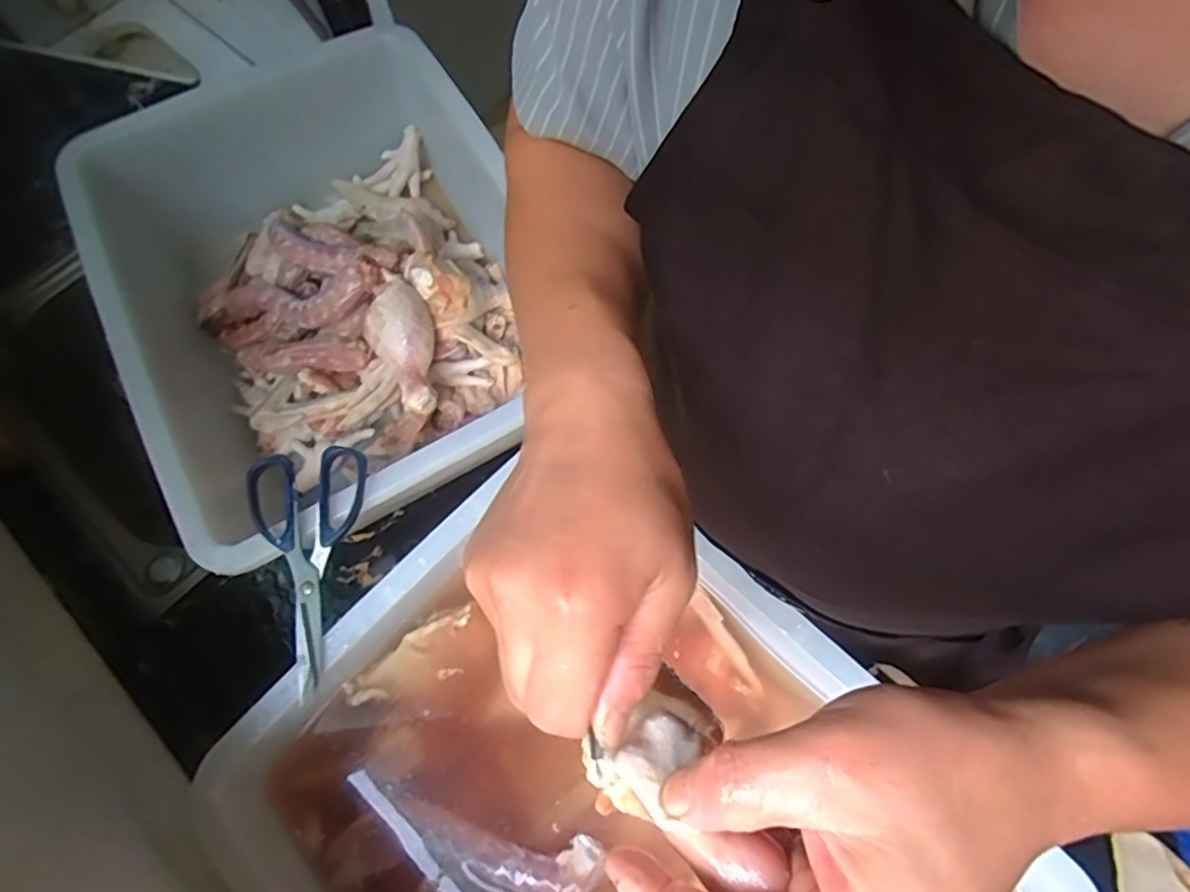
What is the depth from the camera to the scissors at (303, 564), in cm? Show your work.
Opposite edges: (277, 454), (304, 695)
Real span parallel to the image plane ≈ 18.6 cm
Apparent span = √((304 − 277)² + (695 − 454)²) = 243 px
Focal length ≈ 650 px
Depth = focal length × real span ÷ apparent span = 650 × 18.6 ÷ 243 = 49.8 cm
